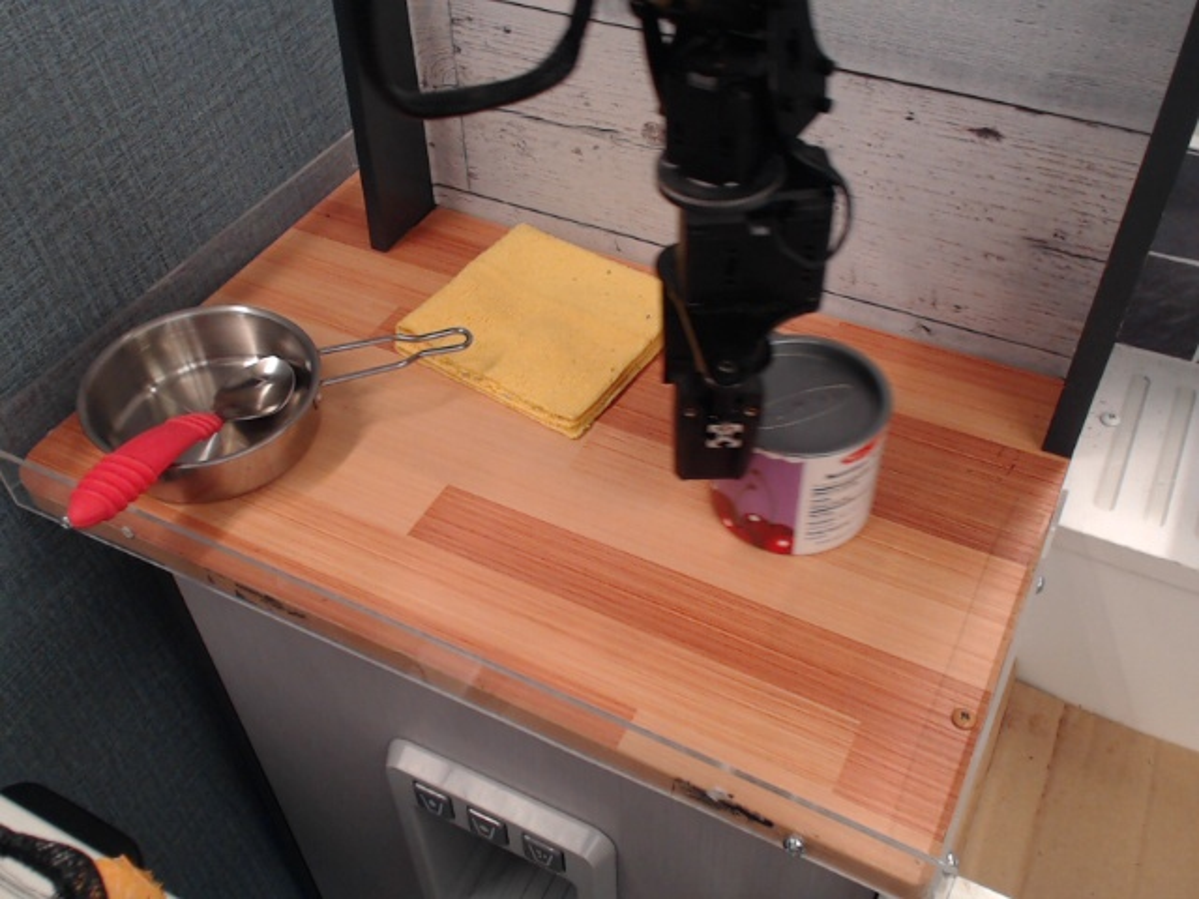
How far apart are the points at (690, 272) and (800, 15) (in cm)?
8.7
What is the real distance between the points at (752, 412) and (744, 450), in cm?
2.7
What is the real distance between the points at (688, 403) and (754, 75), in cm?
10.4
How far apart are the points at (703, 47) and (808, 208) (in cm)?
5.8
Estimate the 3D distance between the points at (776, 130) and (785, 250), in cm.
4.3
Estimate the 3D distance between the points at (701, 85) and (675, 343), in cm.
13.3
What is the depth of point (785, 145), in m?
0.34
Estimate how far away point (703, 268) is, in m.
0.37
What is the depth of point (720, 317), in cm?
37.5
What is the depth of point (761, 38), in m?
0.31
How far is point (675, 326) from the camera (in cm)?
43.9
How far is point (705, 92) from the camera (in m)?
0.33
